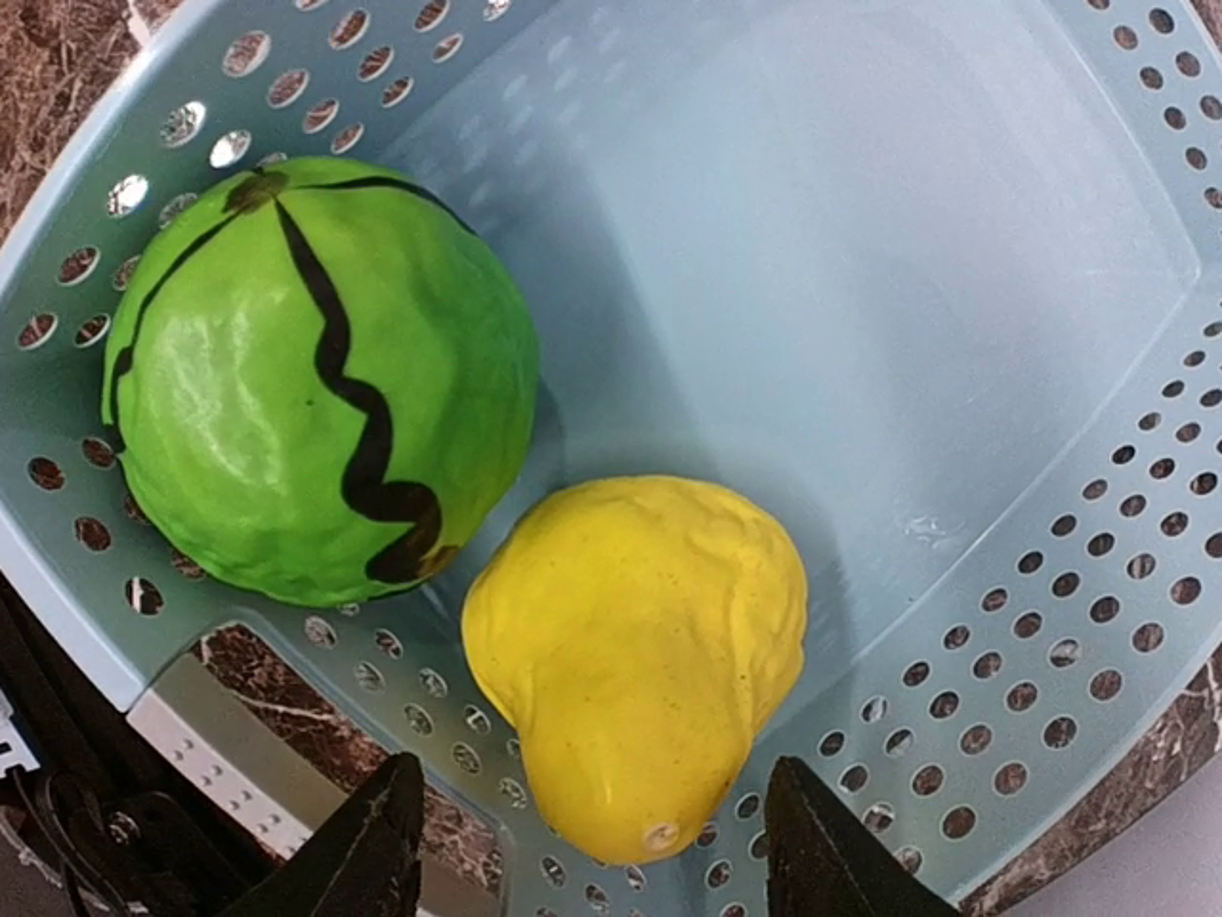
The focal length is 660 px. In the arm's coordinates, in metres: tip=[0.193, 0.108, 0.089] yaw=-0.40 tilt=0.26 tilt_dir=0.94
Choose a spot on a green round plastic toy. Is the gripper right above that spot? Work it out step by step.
Green round plastic toy: pixel (319, 383)
Going straight down, the gripper lands at: (595, 791)
Error right in the image ≈ -0.036 m
Error up in the image ≈ 0.064 m
Image right, in the arm's axes = (cos(yaw), sin(yaw)) = (cos(-0.40), sin(-0.40)) = (0.921, -0.389)
Image up, in the arm's axes = (-sin(yaw), cos(yaw)) = (0.389, 0.921)
Move = error right × image right + error up × image up = -0.036 × (0.921, -0.389) + 0.064 × (0.389, 0.921) = (-0.008, 0.073) m
Goal = tip + move = (0.193, 0.108) + (-0.008, 0.073) = (0.185, 0.181) m
Length of the move = √((-0.008)² + 0.073²) = 0.073 m
Lined up (within 0.02 m)? 0.073 ≥ 0.02, so no
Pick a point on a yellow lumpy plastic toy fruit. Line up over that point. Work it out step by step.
Yellow lumpy plastic toy fruit: pixel (634, 621)
Going straight down, the gripper lands at: (595, 791)
Error right in the image ≈ 0.007 m
Error up in the image ≈ 0.021 m
Image right, in the arm's axes = (cos(yaw), sin(yaw)) = (cos(-0.40), sin(-0.40)) = (0.921, -0.389)
Image up, in the arm's axes = (-sin(yaw), cos(yaw)) = (0.389, 0.921)
Move = error right × image right + error up × image up = 0.007 × (0.921, -0.389) + 0.021 × (0.389, 0.921) = (0.015, 0.017) m
Goal = tip + move = (0.193, 0.108) + (0.015, 0.017) = (0.208, 0.125) m
Length of the move = √(0.015² + 0.017²) = 0.023 m
Lined up before moving (within 0.02 m)? 0.023 ≥ 0.02, so no
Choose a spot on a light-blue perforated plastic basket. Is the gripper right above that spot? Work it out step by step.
Light-blue perforated plastic basket: pixel (863, 262)
Going straight down, the gripper lands at: (595, 791)
Error right in the image ≈ 0.074 m
Error up in the image ≈ 0.089 m
Image right, in the arm's axes = (cos(yaw), sin(yaw)) = (cos(-0.40), sin(-0.40)) = (0.921, -0.389)
Image up, in the arm's axes = (-sin(yaw), cos(yaw)) = (0.389, 0.921)
Move = error right × image right + error up × image up = 0.074 × (0.921, -0.389) + 0.089 × (0.389, 0.921) = (0.103, 0.053) m
Goal = tip + move = (0.193, 0.108) + (0.103, 0.053) = (0.296, 0.161) m
Length of the move = √(0.103² + 0.053²) = 0.116 m
Lined up (within 0.02 m)? 0.116 ≥ 0.02, so no
